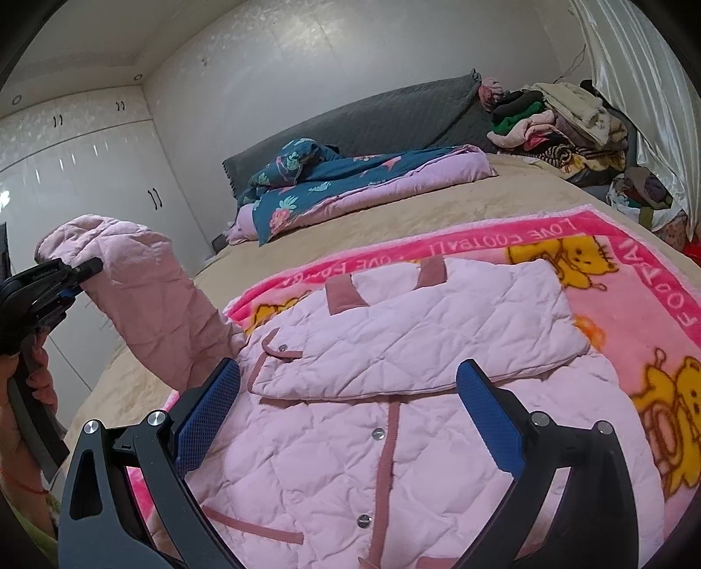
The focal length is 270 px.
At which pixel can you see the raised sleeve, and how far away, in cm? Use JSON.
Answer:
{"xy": [149, 298], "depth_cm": 28.2}

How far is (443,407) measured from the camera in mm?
247

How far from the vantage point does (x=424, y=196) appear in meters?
1.053

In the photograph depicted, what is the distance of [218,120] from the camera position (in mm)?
1960

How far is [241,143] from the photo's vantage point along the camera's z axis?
2.071m

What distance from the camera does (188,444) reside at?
0.064 metres

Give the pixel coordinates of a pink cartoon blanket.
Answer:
(614, 280)

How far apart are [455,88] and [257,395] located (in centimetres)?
213.2

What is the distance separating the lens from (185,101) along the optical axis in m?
1.853

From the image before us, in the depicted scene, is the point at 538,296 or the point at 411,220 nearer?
the point at 538,296

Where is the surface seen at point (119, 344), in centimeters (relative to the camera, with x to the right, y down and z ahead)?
(-178.0, 44.9, 149.5)

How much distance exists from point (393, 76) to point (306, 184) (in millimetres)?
1234

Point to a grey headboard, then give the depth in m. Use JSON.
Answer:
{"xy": [373, 118], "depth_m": 1.674}

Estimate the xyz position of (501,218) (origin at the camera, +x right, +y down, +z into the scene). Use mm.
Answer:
(433, -195, 657)

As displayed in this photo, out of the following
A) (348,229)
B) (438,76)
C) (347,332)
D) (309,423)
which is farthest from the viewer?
(438,76)

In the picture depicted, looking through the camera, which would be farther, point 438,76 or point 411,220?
point 438,76

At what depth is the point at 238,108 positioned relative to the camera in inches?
74.40

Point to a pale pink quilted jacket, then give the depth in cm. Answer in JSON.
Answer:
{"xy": [394, 420], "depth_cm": 25.7}

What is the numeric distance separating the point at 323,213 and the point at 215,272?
0.624 m

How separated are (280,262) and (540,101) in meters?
1.762

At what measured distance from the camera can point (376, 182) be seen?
1197mm
